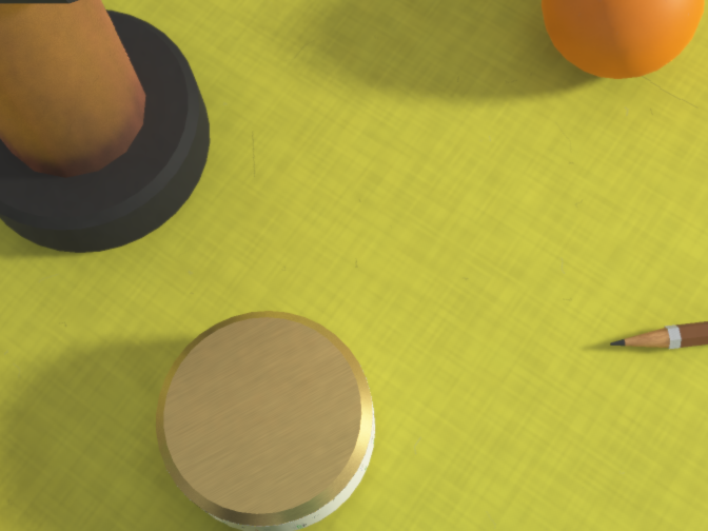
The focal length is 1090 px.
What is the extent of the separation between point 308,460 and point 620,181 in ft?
0.619

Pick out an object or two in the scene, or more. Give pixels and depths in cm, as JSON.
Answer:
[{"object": "can", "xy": [266, 421], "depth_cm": 41.8}]

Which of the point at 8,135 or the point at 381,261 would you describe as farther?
the point at 381,261

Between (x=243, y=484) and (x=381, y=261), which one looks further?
(x=381, y=261)

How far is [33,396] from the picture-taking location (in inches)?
18.22

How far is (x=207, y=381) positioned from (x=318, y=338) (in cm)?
4.7

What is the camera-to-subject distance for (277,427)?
0.417 meters

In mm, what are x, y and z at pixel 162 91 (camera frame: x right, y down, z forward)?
(-83, -76, 470)

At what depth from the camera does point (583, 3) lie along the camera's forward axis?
1.485 ft

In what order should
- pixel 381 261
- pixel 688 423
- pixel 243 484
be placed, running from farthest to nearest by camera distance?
pixel 381 261, pixel 688 423, pixel 243 484

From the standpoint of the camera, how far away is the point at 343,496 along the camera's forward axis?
42.6cm

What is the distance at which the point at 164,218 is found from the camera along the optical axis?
0.480 m

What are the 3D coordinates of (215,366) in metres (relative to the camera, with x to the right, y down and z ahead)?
(-0.054, 0.040, 0.427)

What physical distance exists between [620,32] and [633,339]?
12.7 centimetres

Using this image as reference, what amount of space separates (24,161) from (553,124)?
0.765 ft

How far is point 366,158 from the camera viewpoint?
0.493m

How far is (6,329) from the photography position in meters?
0.474

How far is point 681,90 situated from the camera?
49.6 centimetres
